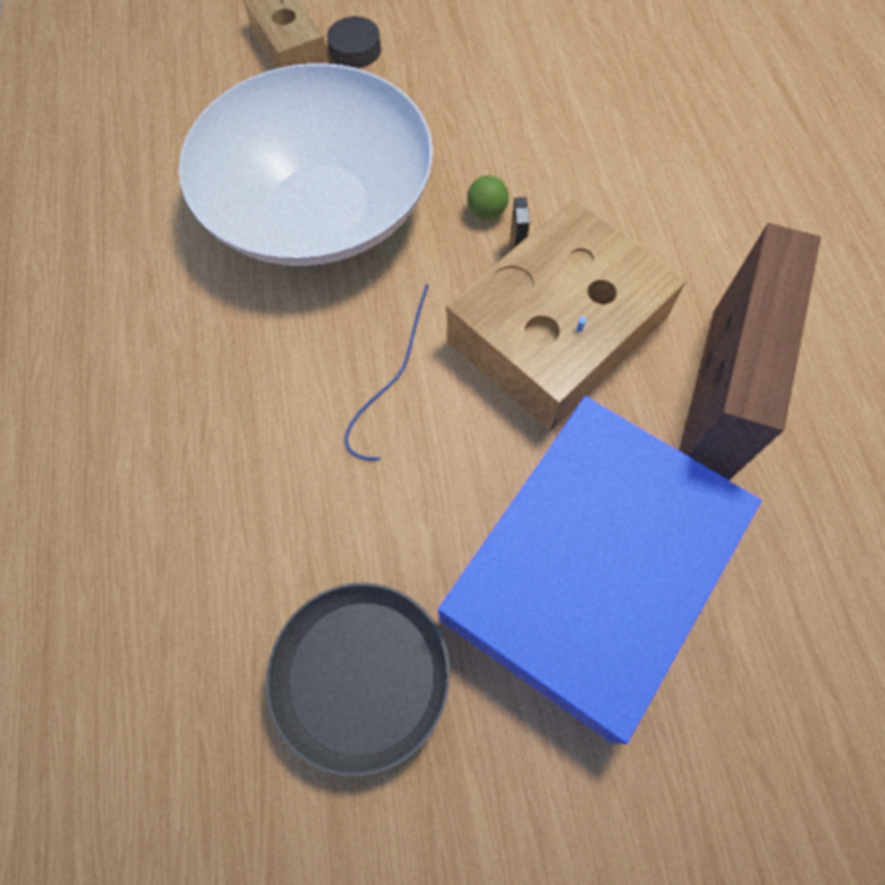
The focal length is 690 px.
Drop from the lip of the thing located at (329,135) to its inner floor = 61 mm
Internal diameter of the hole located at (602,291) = 24 mm
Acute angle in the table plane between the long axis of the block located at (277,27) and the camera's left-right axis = 62°
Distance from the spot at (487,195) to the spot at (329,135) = 180 mm
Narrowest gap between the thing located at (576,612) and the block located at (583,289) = 10 mm
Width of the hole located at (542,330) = 28 mm
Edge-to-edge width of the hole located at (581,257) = 20 mm
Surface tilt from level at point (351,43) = 0°
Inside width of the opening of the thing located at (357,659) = 123 mm
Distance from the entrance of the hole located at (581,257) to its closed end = 4 mm
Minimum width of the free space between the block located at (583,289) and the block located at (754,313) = 37 mm
